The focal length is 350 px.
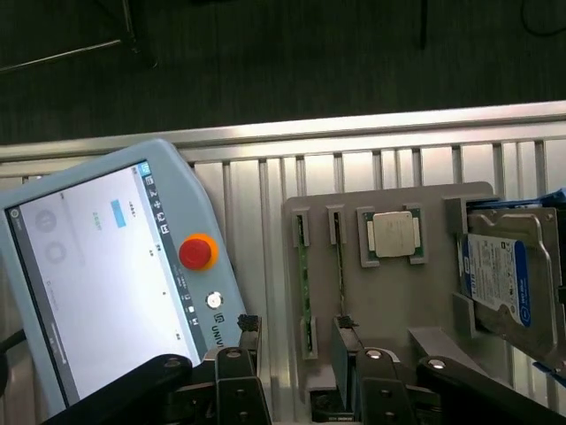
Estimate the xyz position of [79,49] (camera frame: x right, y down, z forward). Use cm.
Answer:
(-69.0, -56.8, 117.0)

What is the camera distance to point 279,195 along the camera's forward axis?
37.0cm

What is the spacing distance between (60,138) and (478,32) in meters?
1.54

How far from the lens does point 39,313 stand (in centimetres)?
36.1

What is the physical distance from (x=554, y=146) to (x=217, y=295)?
36.6cm

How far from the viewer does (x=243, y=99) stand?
4.037ft

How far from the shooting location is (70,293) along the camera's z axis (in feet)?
1.18

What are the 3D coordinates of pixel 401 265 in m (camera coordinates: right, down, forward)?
(0.120, 0.049, 0.350)

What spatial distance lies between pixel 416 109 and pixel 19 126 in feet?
4.81

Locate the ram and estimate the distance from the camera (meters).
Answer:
(305, 274), 0.350 meters

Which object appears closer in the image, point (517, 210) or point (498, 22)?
point (517, 210)

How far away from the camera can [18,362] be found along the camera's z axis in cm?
40.2

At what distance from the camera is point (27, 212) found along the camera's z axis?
1.185ft

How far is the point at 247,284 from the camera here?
1.219ft

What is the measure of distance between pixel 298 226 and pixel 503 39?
4.118ft

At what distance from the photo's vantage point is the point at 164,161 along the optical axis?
1.138 feet

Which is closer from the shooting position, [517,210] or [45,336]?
[517,210]

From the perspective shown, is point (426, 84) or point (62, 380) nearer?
point (62, 380)
